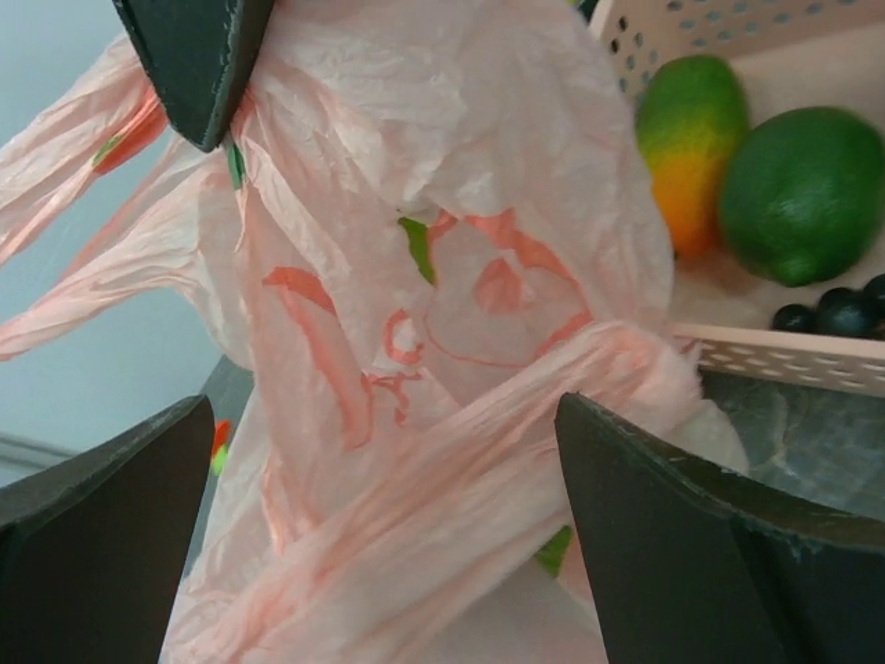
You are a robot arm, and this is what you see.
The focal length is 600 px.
Question: If you want to line up with the green fruit at 804,192, is it a left or a right move?
Answer: The green fruit at 804,192 lies to the gripper's right.

Question: What forward advance puts the fingertips level with the green fruit at 804,192?
Answer: The approach depth from the fingertips to the green fruit at 804,192 is about 113 mm.

Question: Relative to my fingertips, how far to the side is the bag at 364,235?
Answer: Lining my fingers up with the bag at 364,235 takes a sideways move of 5 mm left.

Question: By how much should the gripper move forward to bring its tips level with the pink slotted basket at 812,51?
Answer: Only counting the approach direction, the pink slotted basket at 812,51 is forward of the fingertip plane by 235 mm.

